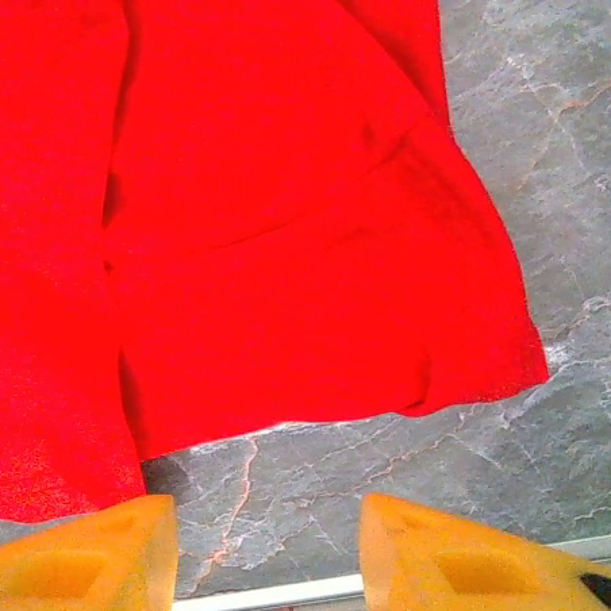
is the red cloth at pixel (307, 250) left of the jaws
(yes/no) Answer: no
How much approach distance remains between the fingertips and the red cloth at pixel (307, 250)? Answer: roughly 0.06 meters
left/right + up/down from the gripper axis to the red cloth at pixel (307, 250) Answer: 0.01 meters right / 0.03 meters up
